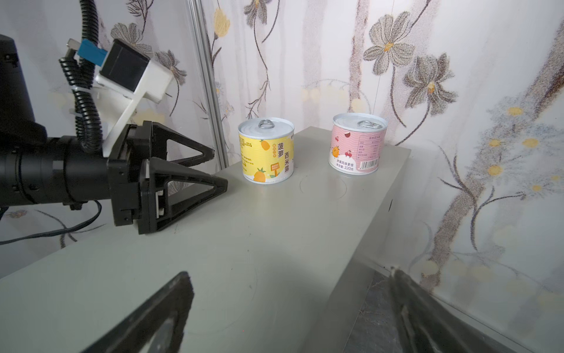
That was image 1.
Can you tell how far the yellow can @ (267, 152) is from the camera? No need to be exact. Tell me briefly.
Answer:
Estimated at 10 in.
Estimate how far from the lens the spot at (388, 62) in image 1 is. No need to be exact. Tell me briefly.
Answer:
Roughly 16 in from the viewpoint.
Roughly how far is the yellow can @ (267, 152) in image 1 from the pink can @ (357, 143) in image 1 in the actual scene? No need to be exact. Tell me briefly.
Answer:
It's about 5 in.
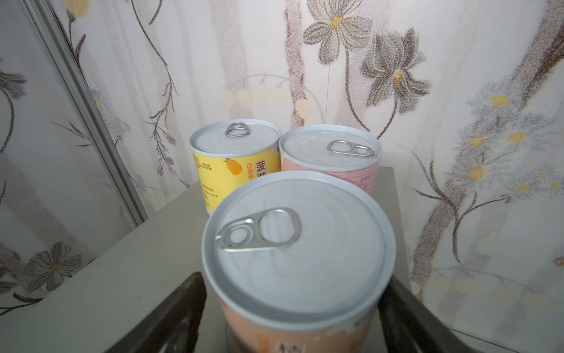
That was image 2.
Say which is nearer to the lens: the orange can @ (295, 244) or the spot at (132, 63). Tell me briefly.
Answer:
The closer one is the orange can @ (295, 244).
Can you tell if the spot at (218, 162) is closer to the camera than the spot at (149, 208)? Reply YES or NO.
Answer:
YES
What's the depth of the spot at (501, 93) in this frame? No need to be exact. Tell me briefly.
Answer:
About 10 in from the camera.
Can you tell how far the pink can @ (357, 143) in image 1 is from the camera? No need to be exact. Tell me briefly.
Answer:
10 in or so.
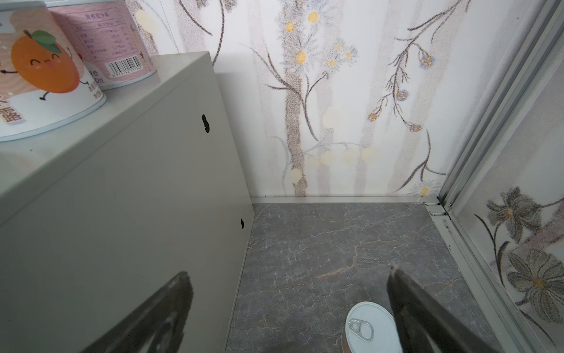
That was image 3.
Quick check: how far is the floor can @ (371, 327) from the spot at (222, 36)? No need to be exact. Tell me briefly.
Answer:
Best guess: 20 in.
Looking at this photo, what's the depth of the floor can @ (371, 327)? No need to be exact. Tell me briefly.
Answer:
Around 11 in.
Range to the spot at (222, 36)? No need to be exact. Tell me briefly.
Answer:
Looks like 14 in.
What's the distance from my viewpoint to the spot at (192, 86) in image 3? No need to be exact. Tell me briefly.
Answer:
Roughly 10 in from the viewpoint.
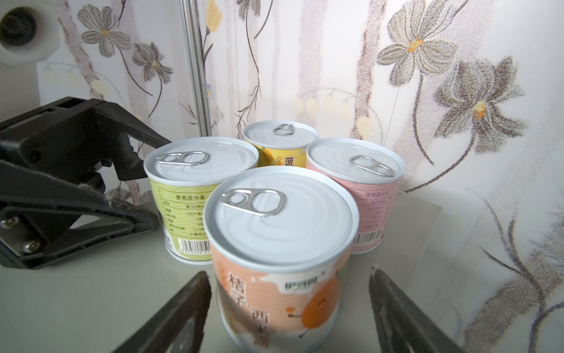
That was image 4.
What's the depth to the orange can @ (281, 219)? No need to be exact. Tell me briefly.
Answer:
4 in or so.
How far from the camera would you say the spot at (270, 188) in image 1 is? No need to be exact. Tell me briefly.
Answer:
It's 10 in away.
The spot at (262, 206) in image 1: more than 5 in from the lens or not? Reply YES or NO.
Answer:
YES
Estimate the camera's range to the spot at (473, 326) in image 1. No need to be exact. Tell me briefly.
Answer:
I'd say 17 in.
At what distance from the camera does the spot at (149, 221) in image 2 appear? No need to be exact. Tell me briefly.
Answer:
Around 7 in.
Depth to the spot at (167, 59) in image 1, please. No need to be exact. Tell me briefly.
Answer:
About 25 in.
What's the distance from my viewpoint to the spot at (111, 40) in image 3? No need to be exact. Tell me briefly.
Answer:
That's 7 in.
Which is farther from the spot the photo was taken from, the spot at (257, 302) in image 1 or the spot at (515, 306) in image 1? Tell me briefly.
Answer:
Probably the spot at (515, 306) in image 1.
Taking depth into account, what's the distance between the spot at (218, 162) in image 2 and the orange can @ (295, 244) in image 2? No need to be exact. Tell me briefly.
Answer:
About 4 in.
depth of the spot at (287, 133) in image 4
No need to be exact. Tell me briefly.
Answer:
It's about 8 in away.
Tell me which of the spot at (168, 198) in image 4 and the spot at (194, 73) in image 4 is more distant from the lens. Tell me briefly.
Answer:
The spot at (194, 73) in image 4, by depth.
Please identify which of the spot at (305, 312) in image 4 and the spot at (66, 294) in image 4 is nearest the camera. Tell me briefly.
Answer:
That's the spot at (305, 312) in image 4.
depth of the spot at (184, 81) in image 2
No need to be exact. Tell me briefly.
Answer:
16 in from the camera.
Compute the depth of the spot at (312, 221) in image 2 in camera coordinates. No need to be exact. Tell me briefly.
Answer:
Depth: 3 in.
